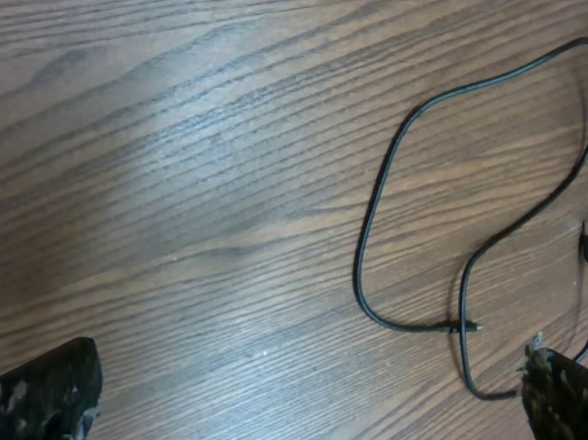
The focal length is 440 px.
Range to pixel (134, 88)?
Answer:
24.3 centimetres.
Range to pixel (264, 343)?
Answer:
29.1 centimetres.
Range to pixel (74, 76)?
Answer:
23.3 centimetres.
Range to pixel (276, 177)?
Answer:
27.5 centimetres.
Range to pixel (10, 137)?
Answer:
22.9 centimetres.
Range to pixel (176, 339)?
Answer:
27.2 centimetres.
